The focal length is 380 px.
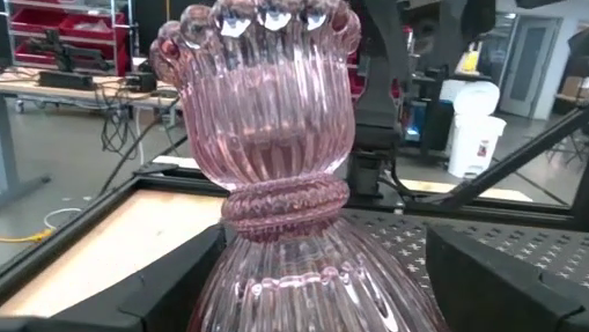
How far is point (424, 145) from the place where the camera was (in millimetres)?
4356

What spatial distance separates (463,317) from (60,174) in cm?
340.6

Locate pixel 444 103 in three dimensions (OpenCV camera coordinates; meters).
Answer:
(1.684, -0.698, 4.205)

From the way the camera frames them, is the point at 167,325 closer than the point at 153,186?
Yes

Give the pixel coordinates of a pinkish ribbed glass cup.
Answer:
(267,141)

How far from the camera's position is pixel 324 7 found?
0.082 m

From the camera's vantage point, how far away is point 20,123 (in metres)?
4.096

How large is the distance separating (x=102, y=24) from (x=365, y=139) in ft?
16.810

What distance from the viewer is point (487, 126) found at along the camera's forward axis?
371.1 centimetres

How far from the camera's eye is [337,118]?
0.277ft

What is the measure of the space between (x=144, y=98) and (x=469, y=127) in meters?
3.122

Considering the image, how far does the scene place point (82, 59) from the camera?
2.172 meters

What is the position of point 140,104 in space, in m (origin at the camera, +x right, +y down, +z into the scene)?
(-0.767, -0.305, 1.872)

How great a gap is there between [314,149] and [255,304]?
0.114 feet

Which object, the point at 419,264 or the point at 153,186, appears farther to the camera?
the point at 153,186

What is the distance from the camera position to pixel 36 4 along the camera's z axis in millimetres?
4523

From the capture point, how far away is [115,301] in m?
0.062

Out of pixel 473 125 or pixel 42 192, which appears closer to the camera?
pixel 42 192
